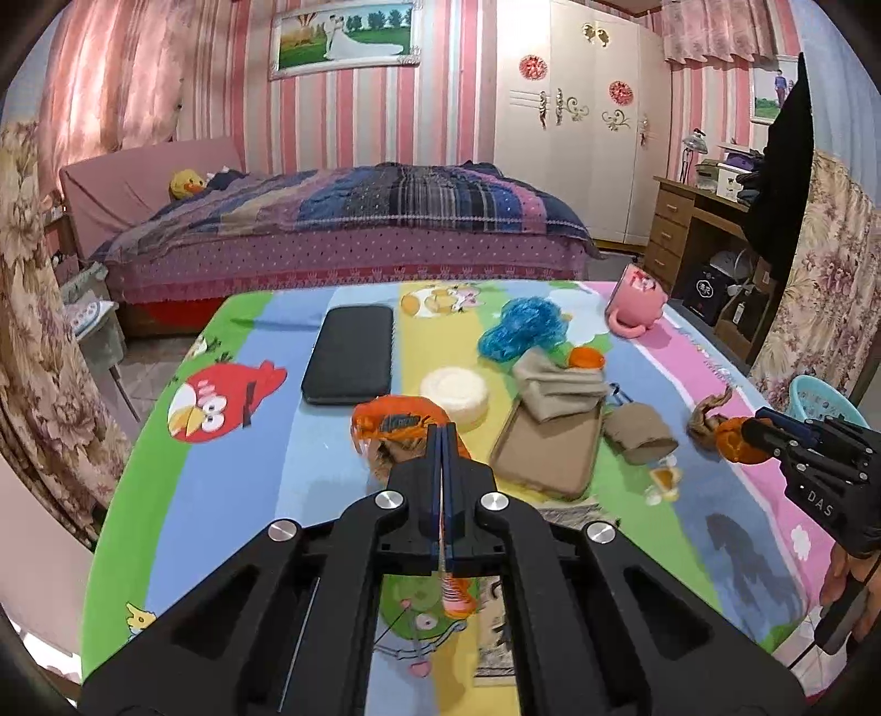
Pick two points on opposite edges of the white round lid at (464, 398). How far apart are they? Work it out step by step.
Physical size ≈ 6.1 cm
Opposite edges: (434, 370), (484, 417)
Size in pixels = √((484 − 434)² + (417 − 370)²) = 69 px
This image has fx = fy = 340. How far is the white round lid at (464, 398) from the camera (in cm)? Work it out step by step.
Distance = focal length × physical size / size in pixels = 340 × 6.1 / 69 = 30.1 cm
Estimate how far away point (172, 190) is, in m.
1.485
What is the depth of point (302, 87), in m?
2.100
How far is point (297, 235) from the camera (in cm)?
101.4
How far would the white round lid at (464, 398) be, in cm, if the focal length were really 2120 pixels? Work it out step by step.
Distance = focal length × physical size / size in pixels = 2120 × 6.1 / 69 = 187.4 cm
